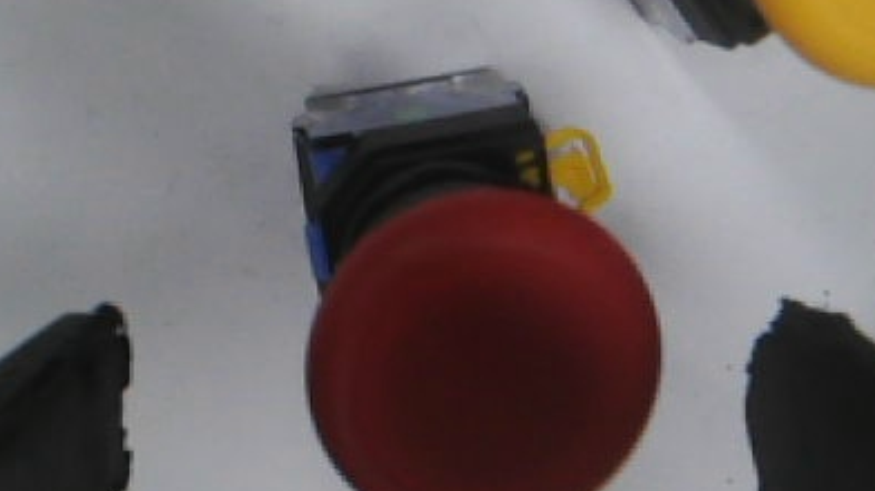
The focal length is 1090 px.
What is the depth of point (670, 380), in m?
0.206
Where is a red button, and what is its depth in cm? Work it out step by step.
Position in the image: (485, 344)
Endpoints: (309, 362), (659, 362)
Apparent size = 659 - 309 = 350 px
Actual size ≈ 3.8 cm
Distance = focal length * actual size / apparent size = 1090 * 3.8 / 350 = 11.8 cm
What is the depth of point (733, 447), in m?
0.212
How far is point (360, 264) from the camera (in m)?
0.113
